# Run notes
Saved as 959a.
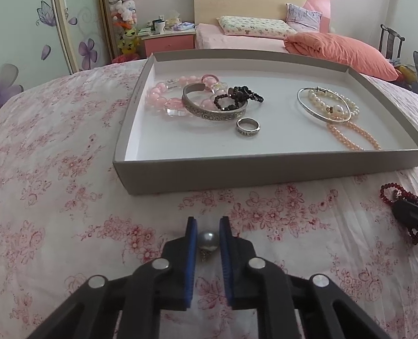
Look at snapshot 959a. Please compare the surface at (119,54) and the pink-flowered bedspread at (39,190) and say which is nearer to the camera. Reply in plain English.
Between the surface at (119,54) and the pink-flowered bedspread at (39,190), the lens is nearest to the pink-flowered bedspread at (39,190).
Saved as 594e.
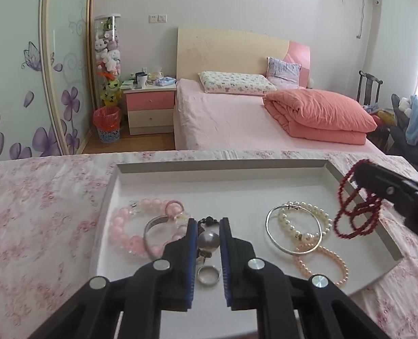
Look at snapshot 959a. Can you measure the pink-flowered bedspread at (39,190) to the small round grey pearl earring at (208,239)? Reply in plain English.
From the pink-flowered bedspread at (39,190) to the small round grey pearl earring at (208,239) it is 15.5 cm.
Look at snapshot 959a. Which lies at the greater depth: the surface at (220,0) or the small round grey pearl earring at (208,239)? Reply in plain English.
When the surface at (220,0) and the small round grey pearl earring at (208,239) are compared by camera distance, the farther is the surface at (220,0).
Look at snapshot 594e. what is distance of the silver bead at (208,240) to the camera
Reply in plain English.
The silver bead at (208,240) has a depth from the camera of 11.5 cm.
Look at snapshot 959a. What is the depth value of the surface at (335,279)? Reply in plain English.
From where the picture was taken, the surface at (335,279) is about 10.1 cm away.
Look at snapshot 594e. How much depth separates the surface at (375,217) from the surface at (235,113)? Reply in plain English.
From the viewpoint, the surface at (235,113) is farther than the surface at (375,217) by approximately 120.4 cm.
